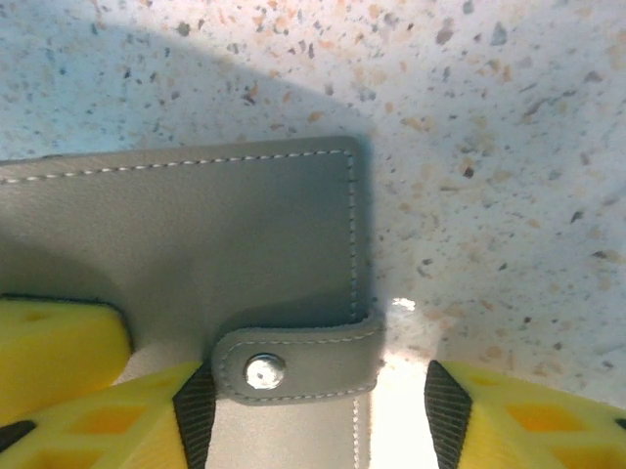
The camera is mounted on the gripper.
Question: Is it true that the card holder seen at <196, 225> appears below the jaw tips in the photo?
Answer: No.

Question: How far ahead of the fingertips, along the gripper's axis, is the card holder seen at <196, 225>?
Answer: 1.0 cm or so.

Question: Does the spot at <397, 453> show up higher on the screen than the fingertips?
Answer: No.

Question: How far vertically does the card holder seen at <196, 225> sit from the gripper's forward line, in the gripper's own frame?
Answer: I'd say 3.7 cm up.

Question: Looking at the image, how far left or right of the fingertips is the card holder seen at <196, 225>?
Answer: 2.8 cm left, approximately.

